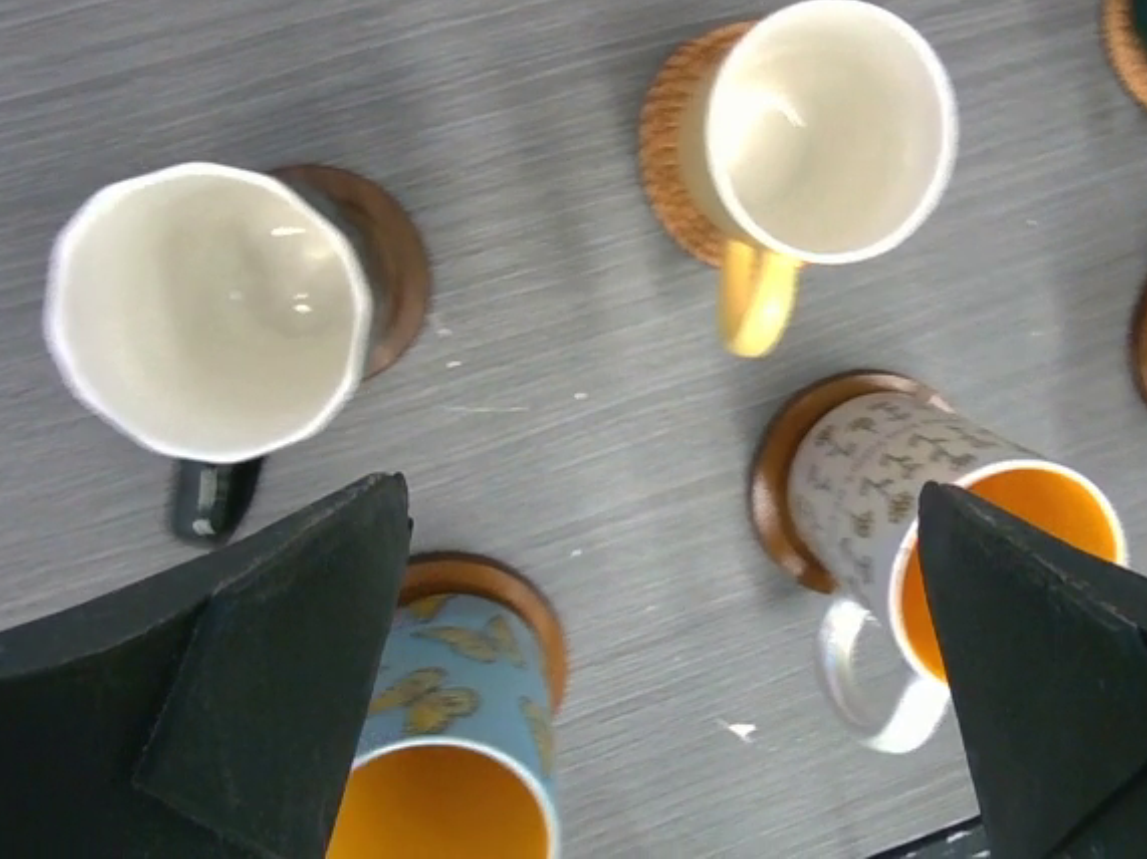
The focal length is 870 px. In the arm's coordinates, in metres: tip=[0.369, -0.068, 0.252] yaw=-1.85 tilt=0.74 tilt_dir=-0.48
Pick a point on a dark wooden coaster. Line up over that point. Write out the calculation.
Dark wooden coaster: pixel (446, 573)
Going straight down, the gripper lands at: (572, 342)
Error right in the picture ~ -0.058 m
Error up in the picture ~ -0.100 m
Picture right, in the arm's axes = (cos(yaw), sin(yaw)) = (cos(-1.85), sin(-1.85)) = (-0.276, -0.961)
Picture up, in the arm's axes = (-sin(yaw), cos(yaw)) = (0.961, -0.276)
Move = error right * picture right + error up * picture up = -0.058 * (-0.276, -0.961) + (-0.100) * (0.961, -0.276) = (-0.080, 0.083) m
New position = tip + move = (0.369, -0.068) + (-0.080, 0.083) = (0.289, 0.015) m
Length of the move = sqrt((-0.080)**2 + 0.083**2) = 0.115 m
Lined up to begin with (within 0.02 m)? 0.115 >= 0.02, so no
